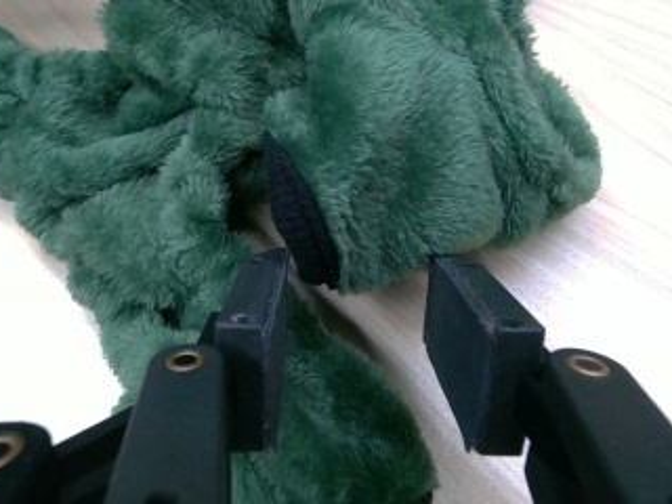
If I'm looking through this camera, how far away is the garment located at column 393, row 116?
10.1 centimetres

If I'm looking through this camera, how far away is point column 5, row 82?
15.6 centimetres

If I'm looking through this camera, how far away is point column 93, row 481?
6.1 centimetres

If I'm looking through this camera, how far away is point column 309, row 221?
8.5 centimetres

If I'm looking through this camera, how far away is point column 635, row 316?
13.4 centimetres

If I'm looking through this camera, how far away is point column 463, row 372?
8.0 centimetres

